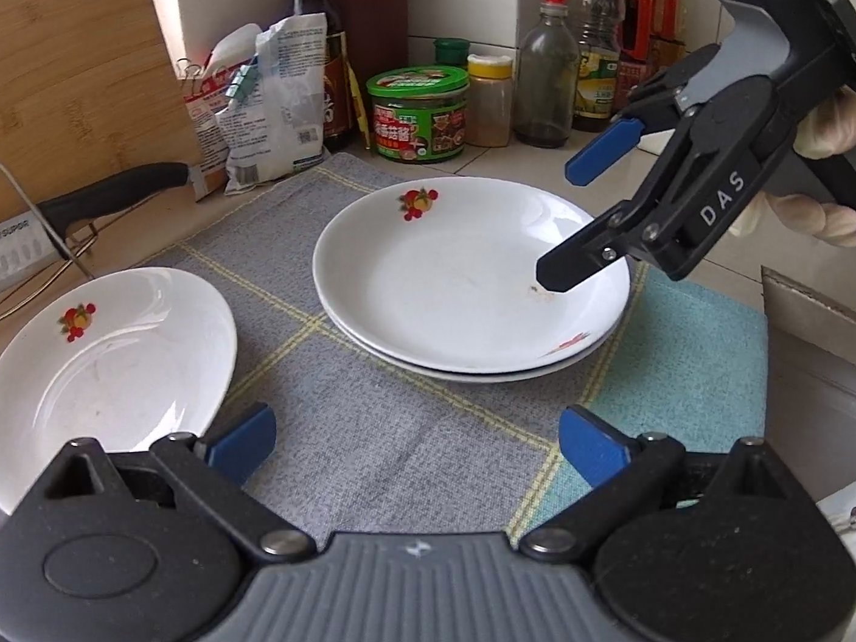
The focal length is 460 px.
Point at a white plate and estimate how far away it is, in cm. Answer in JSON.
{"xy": [434, 283], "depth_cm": 27.5}
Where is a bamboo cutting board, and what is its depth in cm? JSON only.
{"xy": [100, 108], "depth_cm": 26.5}
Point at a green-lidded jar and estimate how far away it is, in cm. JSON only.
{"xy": [417, 104], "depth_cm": 39.3}
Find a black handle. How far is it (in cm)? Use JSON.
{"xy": [117, 193], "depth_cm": 27.4}
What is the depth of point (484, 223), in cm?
31.7
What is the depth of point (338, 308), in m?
0.223
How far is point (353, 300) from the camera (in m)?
0.250
